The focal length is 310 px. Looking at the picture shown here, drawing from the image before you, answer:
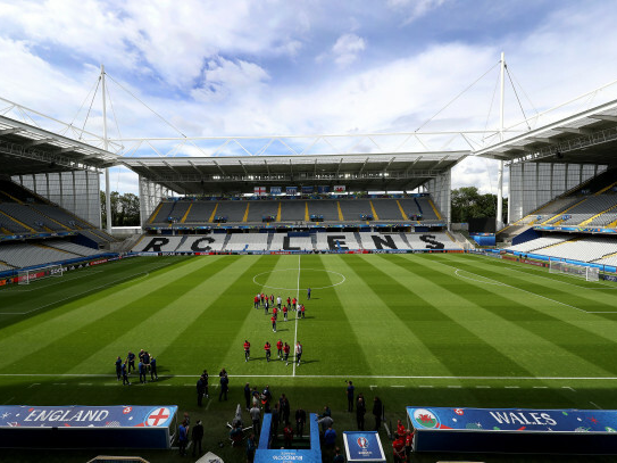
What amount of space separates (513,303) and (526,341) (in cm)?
733

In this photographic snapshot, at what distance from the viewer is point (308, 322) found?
18837 millimetres

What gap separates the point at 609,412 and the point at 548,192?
191 ft

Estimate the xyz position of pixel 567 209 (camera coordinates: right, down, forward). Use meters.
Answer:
(39.09, -3.27, 48.23)

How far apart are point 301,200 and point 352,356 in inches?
2190

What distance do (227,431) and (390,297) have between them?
16717 millimetres

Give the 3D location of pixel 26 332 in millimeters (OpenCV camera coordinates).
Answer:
(-15847, 5681, 16931)

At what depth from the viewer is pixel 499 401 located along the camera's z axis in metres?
11.0

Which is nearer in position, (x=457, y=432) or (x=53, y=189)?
(x=457, y=432)

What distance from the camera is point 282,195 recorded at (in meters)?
69.0

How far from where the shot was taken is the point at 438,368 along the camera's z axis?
13.3 meters

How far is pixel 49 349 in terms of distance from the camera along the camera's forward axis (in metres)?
14.9

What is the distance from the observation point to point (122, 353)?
1463 cm

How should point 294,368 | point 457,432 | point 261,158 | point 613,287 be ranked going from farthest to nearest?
point 261,158, point 613,287, point 294,368, point 457,432

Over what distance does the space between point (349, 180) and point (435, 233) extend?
2008cm

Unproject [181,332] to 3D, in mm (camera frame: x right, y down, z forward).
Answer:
(-7131, 5650, 17121)

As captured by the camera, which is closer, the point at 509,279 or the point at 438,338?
the point at 438,338

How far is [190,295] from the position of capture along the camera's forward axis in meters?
24.8

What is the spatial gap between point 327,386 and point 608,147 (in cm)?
4904

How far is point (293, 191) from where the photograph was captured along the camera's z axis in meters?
67.4

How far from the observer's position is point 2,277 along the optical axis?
101 ft

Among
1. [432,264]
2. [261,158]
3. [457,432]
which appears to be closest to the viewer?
[457,432]

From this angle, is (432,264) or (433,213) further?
(433,213)
